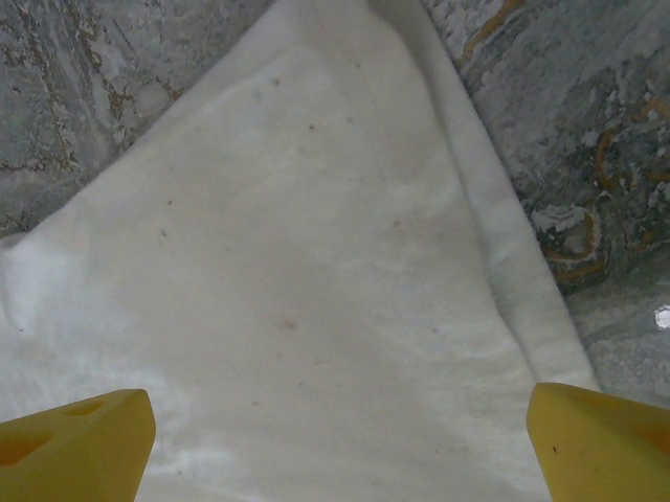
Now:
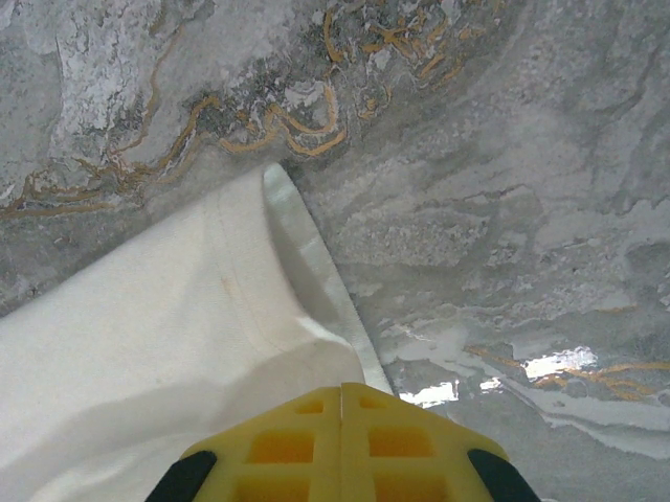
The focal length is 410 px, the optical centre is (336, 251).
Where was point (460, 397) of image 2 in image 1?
out of view
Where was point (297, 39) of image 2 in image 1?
[558, 160]
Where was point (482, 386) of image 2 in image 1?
out of view
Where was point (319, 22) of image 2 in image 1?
[592, 144]
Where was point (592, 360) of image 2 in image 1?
out of view
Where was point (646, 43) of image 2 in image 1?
out of view
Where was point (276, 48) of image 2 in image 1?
[528, 168]
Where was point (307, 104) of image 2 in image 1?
[559, 229]
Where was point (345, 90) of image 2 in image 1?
[615, 220]
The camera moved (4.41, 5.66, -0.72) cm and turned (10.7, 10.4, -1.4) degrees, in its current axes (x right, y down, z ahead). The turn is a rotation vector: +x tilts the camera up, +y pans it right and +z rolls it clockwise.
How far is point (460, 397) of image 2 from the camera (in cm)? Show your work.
In image 1: out of view, so can't triangulate
Estimated depth ≈ 12.4 cm
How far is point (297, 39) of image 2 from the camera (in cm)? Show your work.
In image 1: (558, 160)
Lens distortion: small
With the camera's turn undone = (558, 160) rotated by (-10.7, -10.4, 1.4) degrees = (467, 246)
Shift in y = 246 − 39 = 207 px
Pixels from centre = 246 − 251 = -5 px
Depth = (focal length × move down − pixels from centre × move ahead) ÷ shift = (410 × 5.66 − (-5) × (-0.72)) ÷ 207 = (2320.6 − 3.6) ÷ 207 = 2317 ÷ 207 = 11.2 cm
